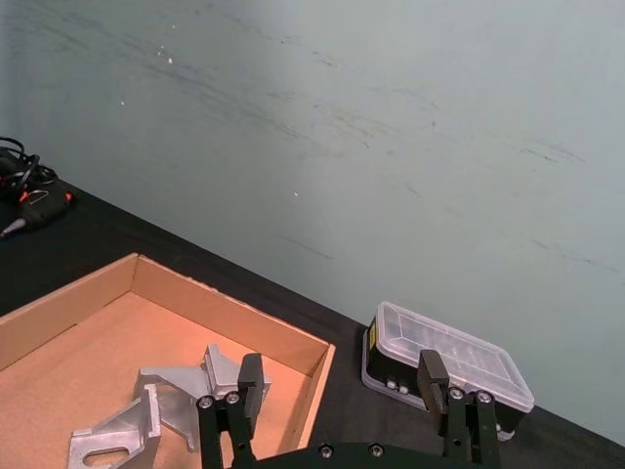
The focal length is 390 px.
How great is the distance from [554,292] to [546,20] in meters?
0.43

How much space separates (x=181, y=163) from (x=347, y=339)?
1.729 feet

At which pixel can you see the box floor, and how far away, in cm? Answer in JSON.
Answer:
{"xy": [79, 362], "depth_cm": 26.6}

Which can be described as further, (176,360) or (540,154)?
(540,154)

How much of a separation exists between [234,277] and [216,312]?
10.9cm

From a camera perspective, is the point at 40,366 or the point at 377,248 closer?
the point at 40,366

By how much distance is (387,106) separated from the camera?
641 mm

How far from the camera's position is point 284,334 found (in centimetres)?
33.7

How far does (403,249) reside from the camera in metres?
0.70

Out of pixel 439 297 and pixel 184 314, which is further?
pixel 439 297

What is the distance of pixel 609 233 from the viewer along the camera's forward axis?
602 millimetres

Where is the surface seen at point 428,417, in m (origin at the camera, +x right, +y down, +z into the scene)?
(0.108, 0.169, 0.354)

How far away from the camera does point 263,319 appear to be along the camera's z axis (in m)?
0.34

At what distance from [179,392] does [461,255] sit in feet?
1.83

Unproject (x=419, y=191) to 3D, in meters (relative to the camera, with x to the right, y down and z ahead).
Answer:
(0.186, -0.075, 0.663)

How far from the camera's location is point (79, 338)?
0.931 feet

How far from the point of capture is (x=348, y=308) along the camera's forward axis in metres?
0.76

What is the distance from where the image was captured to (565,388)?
69.0cm
